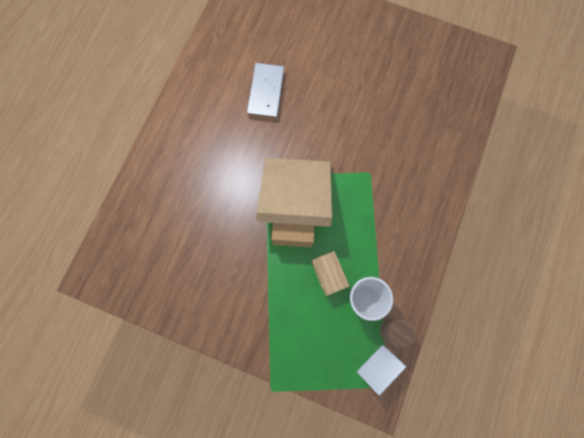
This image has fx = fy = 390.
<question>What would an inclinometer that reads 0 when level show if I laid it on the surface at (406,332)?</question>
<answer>0°</answer>
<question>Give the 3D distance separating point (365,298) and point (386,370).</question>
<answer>15.3 cm</answer>
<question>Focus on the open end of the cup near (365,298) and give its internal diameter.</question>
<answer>7.9 cm</answer>
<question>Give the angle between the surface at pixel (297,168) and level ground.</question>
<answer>33°</answer>
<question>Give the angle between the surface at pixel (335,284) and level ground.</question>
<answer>0°</answer>
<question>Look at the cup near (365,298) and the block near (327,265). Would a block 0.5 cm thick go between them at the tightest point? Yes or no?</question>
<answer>Yes</answer>
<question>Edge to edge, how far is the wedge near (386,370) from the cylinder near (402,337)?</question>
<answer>1.1 cm</answer>
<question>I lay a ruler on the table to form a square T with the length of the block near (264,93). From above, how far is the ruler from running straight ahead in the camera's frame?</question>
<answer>83°</answer>
